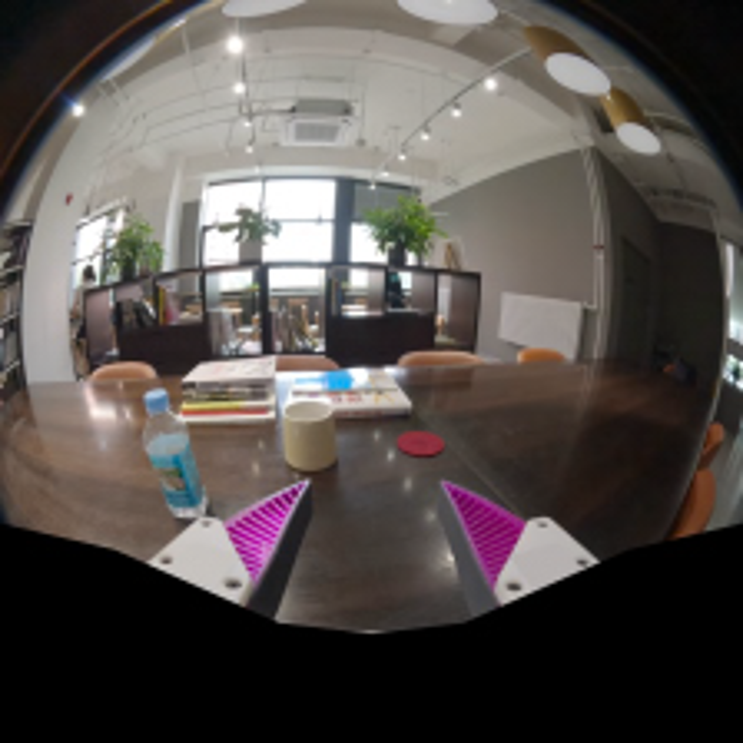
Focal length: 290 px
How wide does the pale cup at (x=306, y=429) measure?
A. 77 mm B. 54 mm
A
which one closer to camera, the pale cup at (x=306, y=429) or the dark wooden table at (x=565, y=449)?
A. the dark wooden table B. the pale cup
B
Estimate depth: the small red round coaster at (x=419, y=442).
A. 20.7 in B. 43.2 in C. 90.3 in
A
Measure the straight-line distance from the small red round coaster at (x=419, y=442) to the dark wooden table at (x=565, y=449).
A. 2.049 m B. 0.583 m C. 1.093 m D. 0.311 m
D
